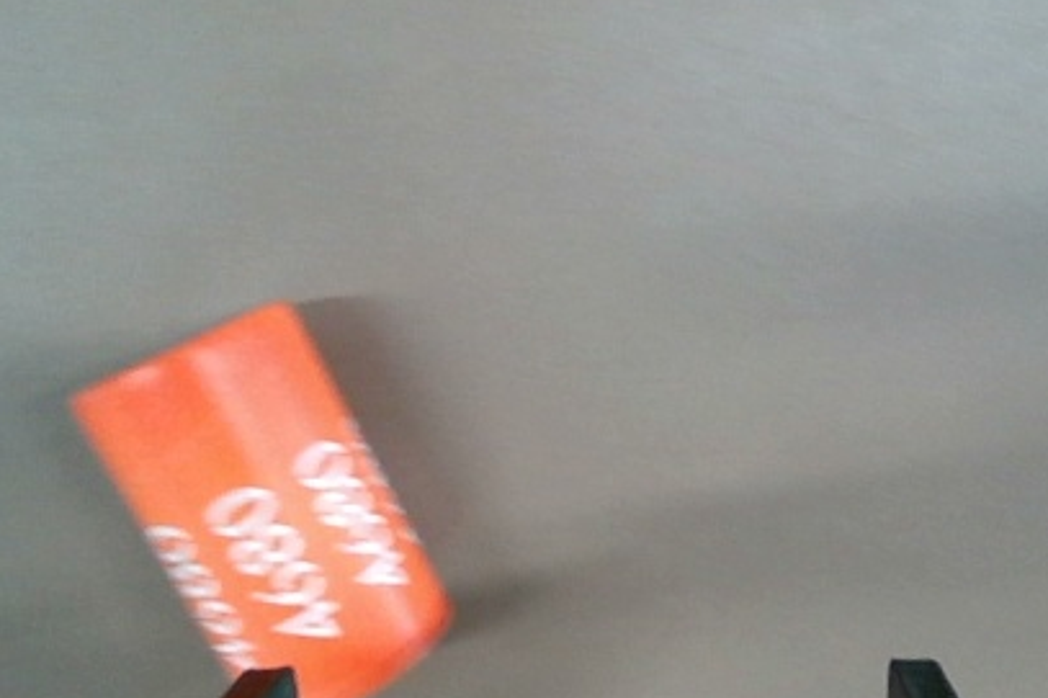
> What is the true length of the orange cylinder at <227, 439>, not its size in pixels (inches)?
3.2 inches or so.
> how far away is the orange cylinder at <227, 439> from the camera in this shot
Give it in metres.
Roughly 0.198 metres.
